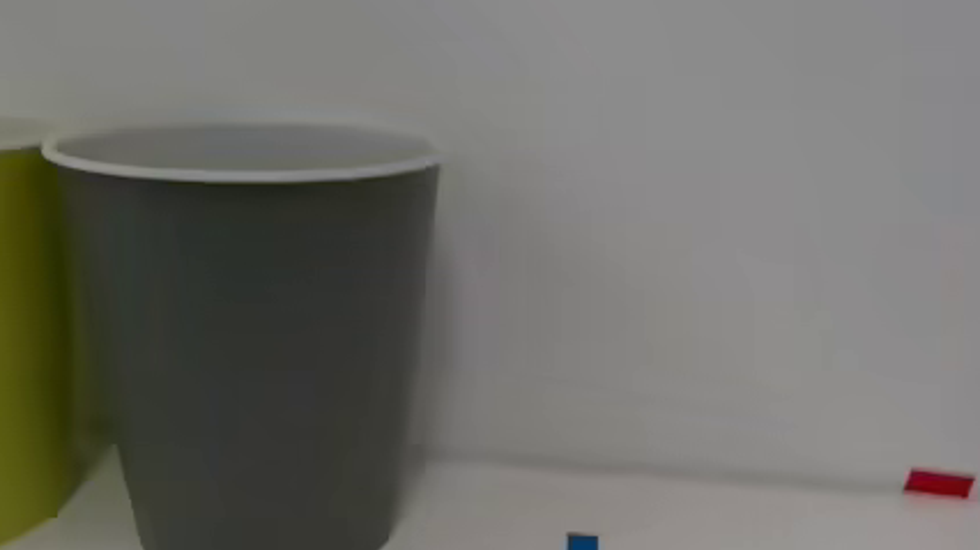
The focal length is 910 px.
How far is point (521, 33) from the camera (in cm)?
53.8
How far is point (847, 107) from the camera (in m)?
0.538
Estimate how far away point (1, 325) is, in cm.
48.0
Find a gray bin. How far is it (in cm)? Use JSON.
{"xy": [256, 348], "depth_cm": 43.0}
